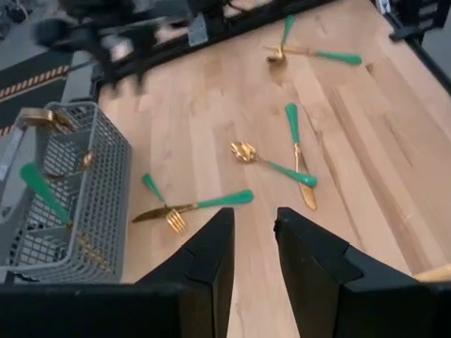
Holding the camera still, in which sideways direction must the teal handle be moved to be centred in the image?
right

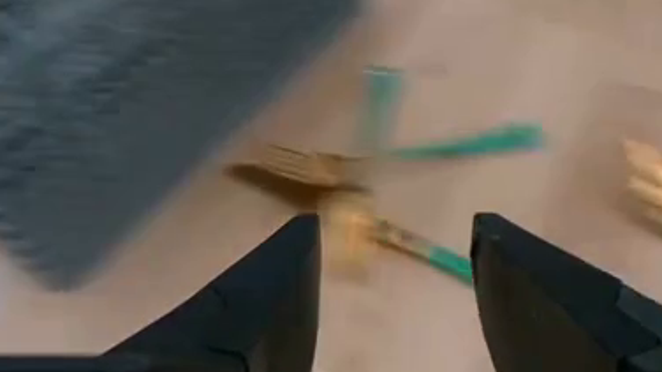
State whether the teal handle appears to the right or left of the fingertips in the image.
right

